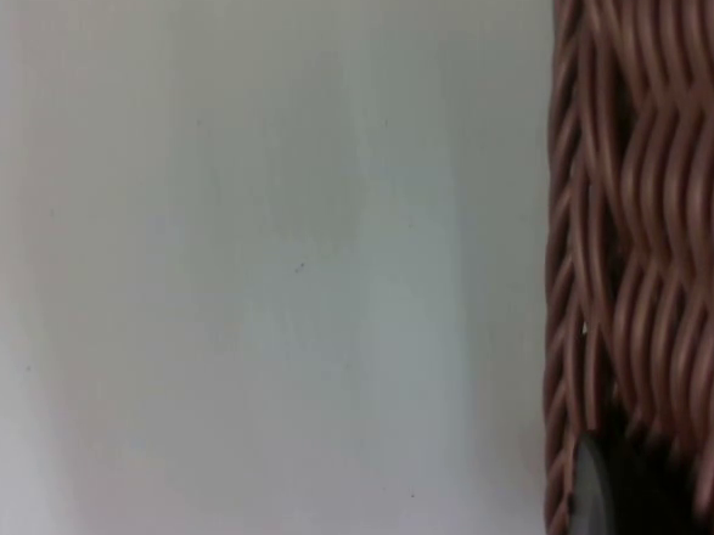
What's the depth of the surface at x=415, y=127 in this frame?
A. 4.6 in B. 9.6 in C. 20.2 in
B.
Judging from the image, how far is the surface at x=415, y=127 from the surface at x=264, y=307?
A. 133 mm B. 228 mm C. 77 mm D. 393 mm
C.
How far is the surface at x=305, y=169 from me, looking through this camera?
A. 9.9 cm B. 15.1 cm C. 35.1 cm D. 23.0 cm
D.
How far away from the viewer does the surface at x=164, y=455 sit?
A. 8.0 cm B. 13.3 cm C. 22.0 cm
C.
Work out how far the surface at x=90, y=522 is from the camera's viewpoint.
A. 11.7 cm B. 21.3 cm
B.
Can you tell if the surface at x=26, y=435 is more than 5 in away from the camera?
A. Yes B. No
A.
